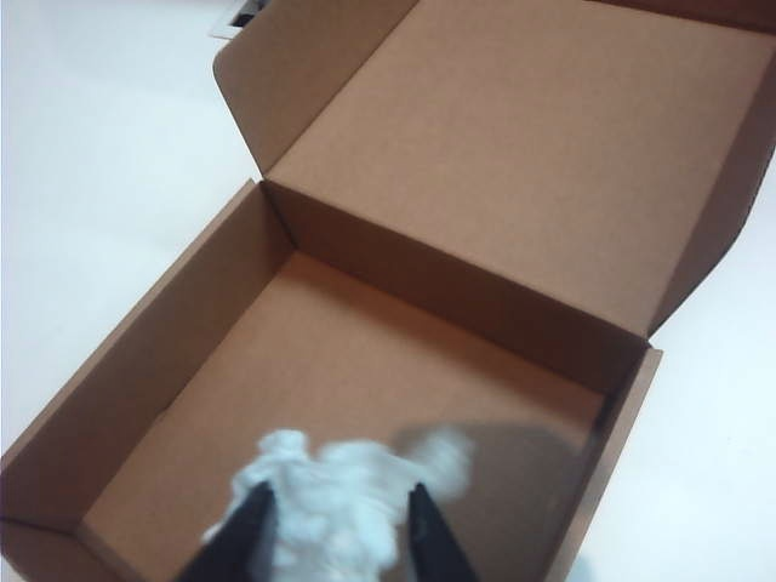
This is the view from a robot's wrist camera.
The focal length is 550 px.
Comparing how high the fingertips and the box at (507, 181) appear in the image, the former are lower.
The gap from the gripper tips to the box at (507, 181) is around 0.19 meters.
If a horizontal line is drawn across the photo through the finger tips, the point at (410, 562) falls below it.
